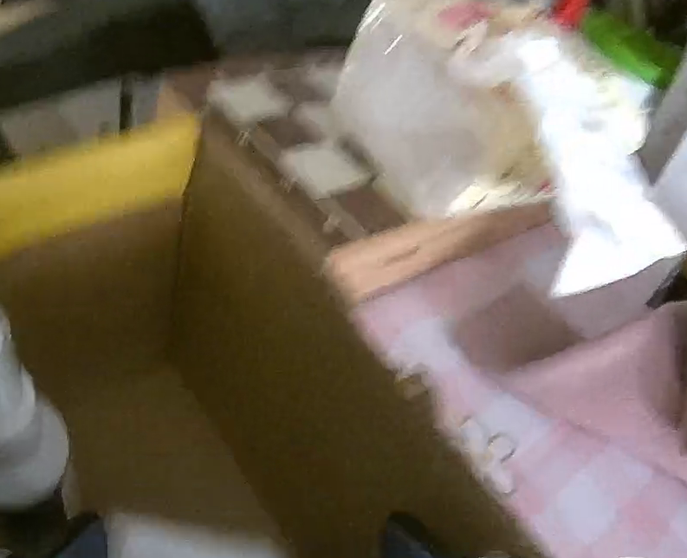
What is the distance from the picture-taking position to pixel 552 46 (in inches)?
9.81

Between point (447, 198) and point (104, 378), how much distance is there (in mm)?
156

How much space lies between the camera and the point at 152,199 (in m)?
0.180

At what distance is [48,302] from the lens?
181 mm

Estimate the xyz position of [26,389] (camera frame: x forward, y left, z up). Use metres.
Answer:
(0.128, 0.069, -0.023)

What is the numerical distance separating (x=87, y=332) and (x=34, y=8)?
329 mm

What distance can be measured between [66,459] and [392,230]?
173 millimetres

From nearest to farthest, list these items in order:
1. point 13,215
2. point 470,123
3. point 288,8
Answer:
1. point 13,215
2. point 470,123
3. point 288,8

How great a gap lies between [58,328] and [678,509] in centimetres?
29.3

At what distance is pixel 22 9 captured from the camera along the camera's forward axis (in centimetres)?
40.6

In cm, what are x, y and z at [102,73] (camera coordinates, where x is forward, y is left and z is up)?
(41.7, 16.3, 14.9)

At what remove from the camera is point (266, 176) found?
11.08 inches

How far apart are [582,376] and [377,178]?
12.9cm

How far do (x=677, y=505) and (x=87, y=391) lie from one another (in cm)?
28.2

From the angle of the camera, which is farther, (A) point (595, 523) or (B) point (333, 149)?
(B) point (333, 149)

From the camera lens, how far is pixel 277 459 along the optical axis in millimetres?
198

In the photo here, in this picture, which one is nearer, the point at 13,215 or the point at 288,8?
the point at 13,215

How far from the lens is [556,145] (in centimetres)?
21.1

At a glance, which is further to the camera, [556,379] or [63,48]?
[63,48]

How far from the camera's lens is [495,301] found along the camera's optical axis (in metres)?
0.333

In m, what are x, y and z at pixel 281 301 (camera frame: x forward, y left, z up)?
(0.168, 0.016, -0.006)

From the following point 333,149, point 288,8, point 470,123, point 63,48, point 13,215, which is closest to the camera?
point 13,215

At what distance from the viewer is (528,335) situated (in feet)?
1.051
